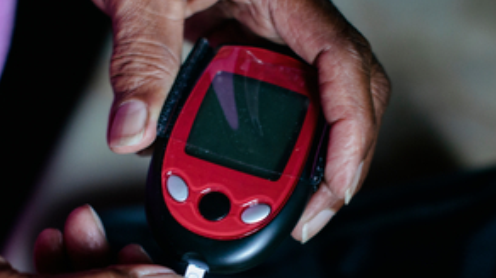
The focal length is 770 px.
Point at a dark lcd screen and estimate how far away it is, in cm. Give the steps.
Pixel: (247, 126)
Edges: (191, 126), (301, 124)
Apparent size = sqrt((301 - 191)^2 + (126 - 124)^2) = 110 px
True size ≈ 3.5 cm
Distance = focal length * true size / apparent size = 770 * 3.5 / 110 = 24.5 cm
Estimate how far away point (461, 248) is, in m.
0.30
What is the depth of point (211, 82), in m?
0.25
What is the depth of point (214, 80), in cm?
25.1
